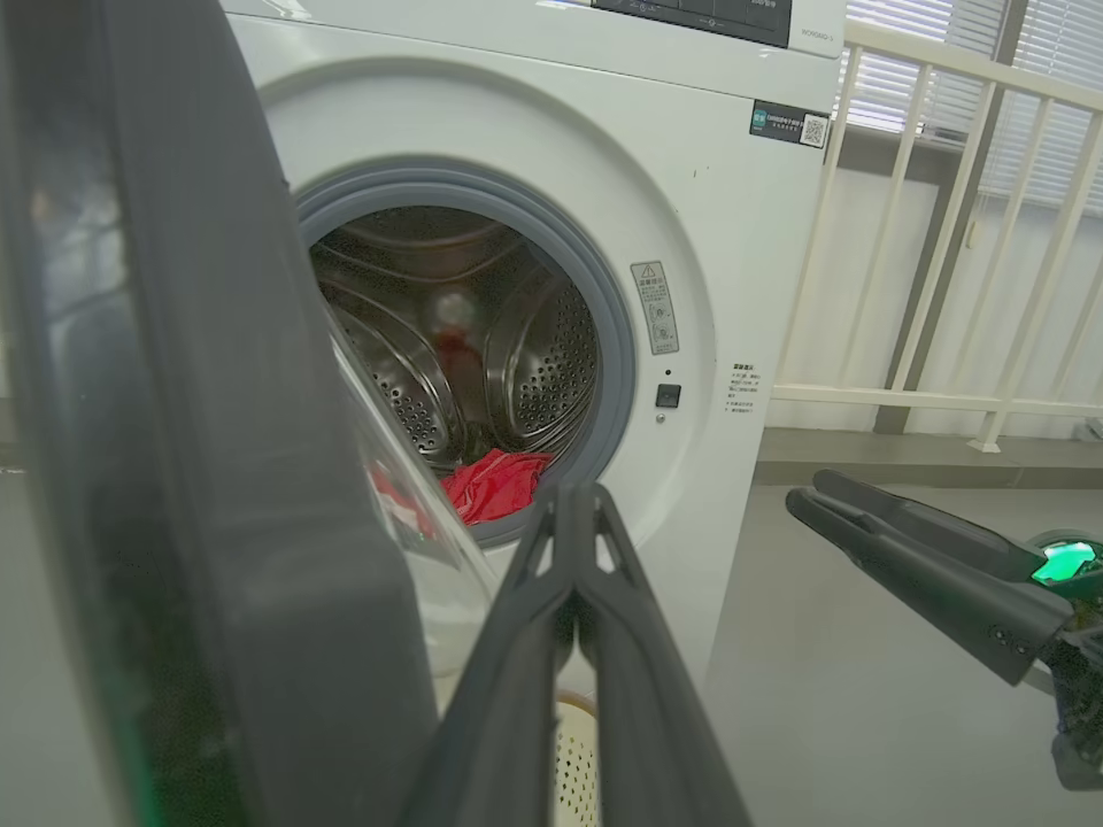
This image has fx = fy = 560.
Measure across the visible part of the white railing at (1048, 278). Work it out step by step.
True size: about 92.0 cm
Edges: (1019, 412), (1090, 91)
Apparent size = sqrt((1090 - 1019)^2 + (412 - 91)^2) = 329 px
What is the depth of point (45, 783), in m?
0.585
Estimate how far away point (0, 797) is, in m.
0.563
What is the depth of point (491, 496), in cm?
56.4
